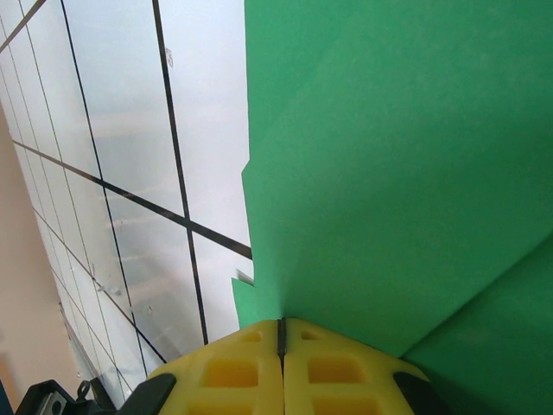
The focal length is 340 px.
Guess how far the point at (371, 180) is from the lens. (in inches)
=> Somewhere near 2.4 inches.
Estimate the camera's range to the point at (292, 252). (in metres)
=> Close to 0.083 metres.
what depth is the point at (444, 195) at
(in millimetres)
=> The depth is 53 millimetres.
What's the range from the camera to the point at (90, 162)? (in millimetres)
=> 204 millimetres or so.
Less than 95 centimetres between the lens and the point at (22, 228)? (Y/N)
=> Y
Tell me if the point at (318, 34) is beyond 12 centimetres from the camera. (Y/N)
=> N
